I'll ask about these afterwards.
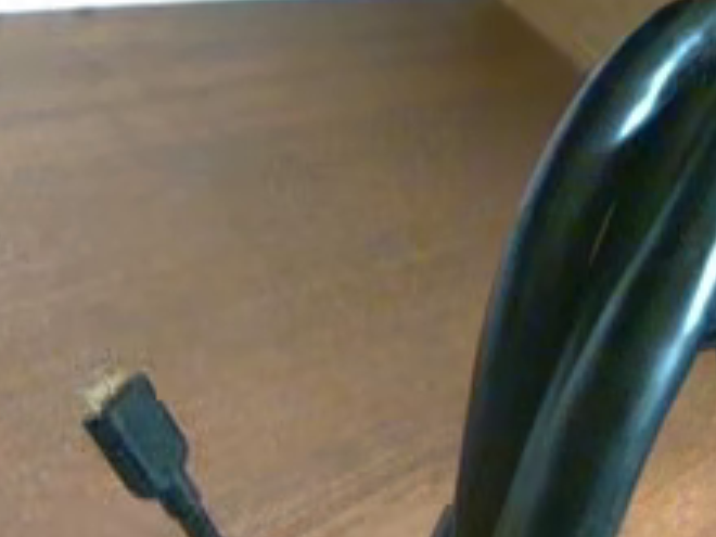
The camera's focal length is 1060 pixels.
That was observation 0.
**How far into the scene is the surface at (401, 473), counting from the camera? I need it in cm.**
Roughly 53.8 cm.

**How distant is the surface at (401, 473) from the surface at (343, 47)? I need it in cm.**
Roughly 42.1 cm.

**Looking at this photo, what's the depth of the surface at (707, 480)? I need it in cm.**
Roughly 61.1 cm.

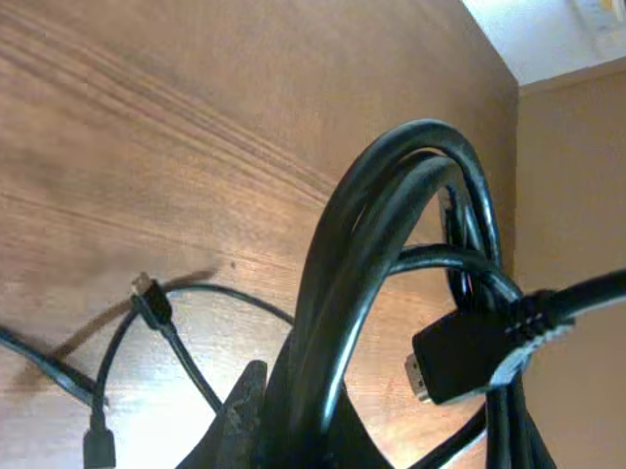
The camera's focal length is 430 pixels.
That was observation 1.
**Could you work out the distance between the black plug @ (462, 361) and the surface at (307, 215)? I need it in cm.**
Roughly 28.6 cm.

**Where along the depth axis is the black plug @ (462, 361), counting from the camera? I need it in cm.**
Roughly 12.5 cm.

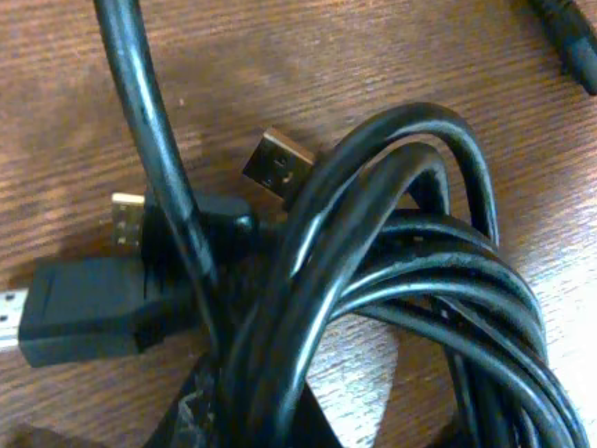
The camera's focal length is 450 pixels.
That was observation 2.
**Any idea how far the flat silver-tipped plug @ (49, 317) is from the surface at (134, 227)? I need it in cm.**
Roughly 2.6 cm.

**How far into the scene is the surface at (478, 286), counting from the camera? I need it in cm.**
Roughly 10.3 cm.

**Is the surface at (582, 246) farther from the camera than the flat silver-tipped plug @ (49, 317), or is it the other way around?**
The surface at (582, 246).

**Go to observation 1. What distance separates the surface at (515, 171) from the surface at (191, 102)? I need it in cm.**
Roughly 75.2 cm.

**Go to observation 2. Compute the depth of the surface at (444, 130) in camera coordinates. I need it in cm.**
Roughly 9.8 cm.

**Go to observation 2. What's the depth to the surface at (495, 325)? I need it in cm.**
Roughly 11.1 cm.

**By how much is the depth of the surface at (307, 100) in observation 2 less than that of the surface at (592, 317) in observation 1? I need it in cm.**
62.4 cm.

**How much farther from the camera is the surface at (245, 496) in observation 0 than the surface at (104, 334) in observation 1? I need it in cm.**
23.8 cm.

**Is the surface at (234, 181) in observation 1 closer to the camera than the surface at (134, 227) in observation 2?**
No.

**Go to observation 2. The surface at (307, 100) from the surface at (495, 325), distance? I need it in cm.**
Roughly 7.4 cm.

